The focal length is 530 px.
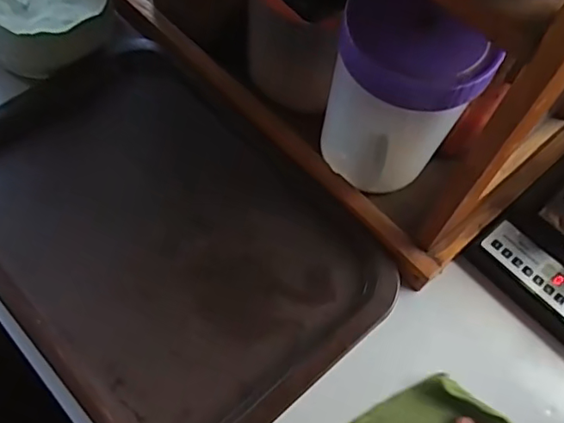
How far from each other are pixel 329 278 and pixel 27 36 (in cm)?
41.5

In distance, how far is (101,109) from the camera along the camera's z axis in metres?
0.56

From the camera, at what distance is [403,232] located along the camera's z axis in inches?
20.46

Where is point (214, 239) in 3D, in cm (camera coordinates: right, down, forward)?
(-6.8, 3.0, 53.0)

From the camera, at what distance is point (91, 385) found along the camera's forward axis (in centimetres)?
43.7

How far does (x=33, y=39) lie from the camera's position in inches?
23.47

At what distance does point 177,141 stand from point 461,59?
286 millimetres

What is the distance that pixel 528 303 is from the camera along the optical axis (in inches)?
20.41

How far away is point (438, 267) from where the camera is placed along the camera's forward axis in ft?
1.66

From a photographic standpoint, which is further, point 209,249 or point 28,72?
point 28,72

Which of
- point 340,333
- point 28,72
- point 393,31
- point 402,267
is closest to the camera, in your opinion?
point 393,31

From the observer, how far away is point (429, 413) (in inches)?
17.91

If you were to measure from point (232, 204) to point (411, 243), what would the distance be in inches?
7.11

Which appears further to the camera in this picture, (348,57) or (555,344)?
(555,344)

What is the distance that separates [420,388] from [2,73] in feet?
1.91

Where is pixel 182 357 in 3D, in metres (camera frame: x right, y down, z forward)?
(-0.090, 0.132, 0.462)

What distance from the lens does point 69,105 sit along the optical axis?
0.56 metres

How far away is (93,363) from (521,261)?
1.353ft

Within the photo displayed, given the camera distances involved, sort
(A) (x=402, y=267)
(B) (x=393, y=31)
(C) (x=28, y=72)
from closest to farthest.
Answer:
1. (B) (x=393, y=31)
2. (A) (x=402, y=267)
3. (C) (x=28, y=72)

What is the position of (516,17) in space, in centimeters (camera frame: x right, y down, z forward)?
(13.3, -10.8, 32.5)

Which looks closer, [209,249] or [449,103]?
[449,103]

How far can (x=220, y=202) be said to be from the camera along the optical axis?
548 millimetres
